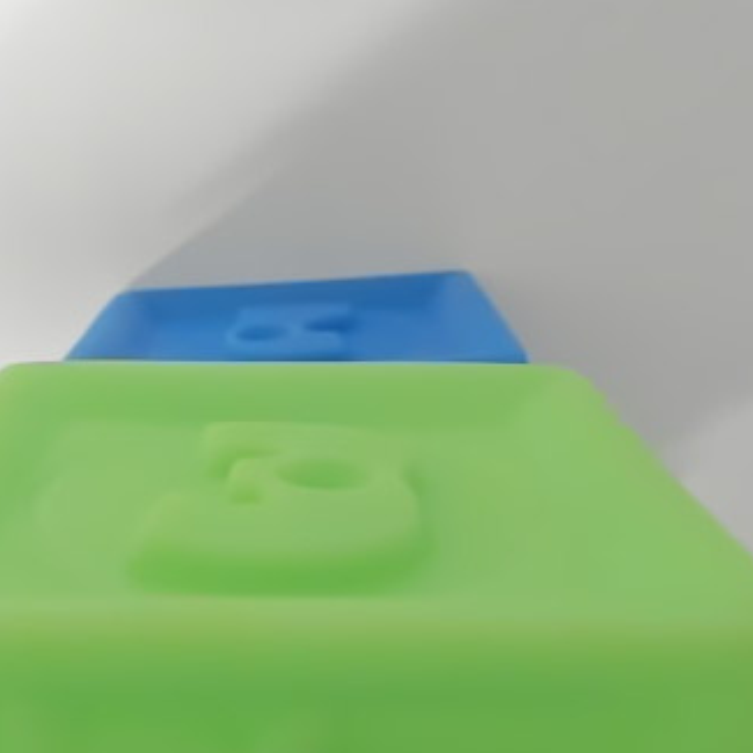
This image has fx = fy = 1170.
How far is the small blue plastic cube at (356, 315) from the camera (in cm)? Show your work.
Physical size ≈ 5.6 cm
Endpoints: (101, 314), (501, 317)
Size in pixels = √((501 - 101)² + (317 - 314)²) = 400 px
Distance = focal length × physical size / size in pixels = 1170 × 5.6 / 400 = 16.4 cm
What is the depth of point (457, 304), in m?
0.159
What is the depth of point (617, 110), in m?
0.166
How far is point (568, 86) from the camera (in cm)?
16.5
